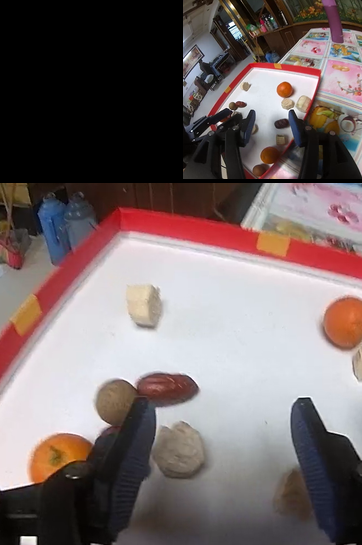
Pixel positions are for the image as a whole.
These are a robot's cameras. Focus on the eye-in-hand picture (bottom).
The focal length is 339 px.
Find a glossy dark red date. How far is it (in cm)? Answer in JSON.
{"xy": [167, 388], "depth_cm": 16.7}
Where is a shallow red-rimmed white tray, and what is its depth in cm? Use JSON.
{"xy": [139, 226], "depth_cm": 27.8}
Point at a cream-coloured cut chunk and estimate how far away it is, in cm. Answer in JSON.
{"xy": [145, 305], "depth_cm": 19.7}
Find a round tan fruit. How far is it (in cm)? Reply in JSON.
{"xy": [115, 400], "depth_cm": 15.0}
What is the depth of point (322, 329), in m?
0.23
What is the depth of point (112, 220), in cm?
26.2
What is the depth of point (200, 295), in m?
0.24
